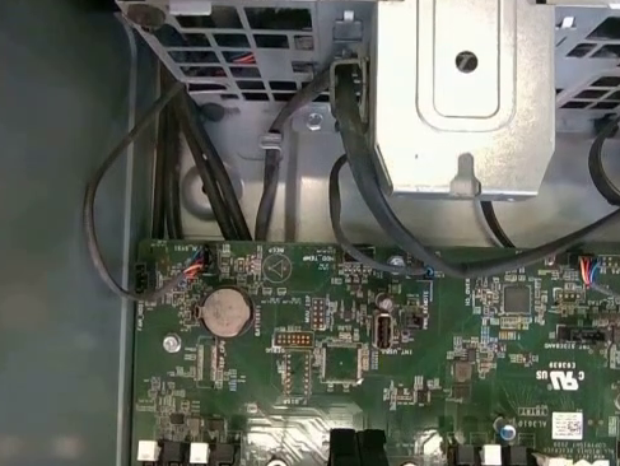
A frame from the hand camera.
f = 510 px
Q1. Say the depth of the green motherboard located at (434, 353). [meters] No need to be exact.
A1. Approximately 0.21 m.

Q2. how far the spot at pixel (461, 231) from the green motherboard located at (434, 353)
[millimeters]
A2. ~56 mm

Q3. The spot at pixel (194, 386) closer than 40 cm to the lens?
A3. Yes.

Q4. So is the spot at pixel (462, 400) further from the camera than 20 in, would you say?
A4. No.

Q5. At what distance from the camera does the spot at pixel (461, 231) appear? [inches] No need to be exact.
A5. It's roughly 9 in from the lens.

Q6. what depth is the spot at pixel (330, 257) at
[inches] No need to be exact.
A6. 8 in, roughly.

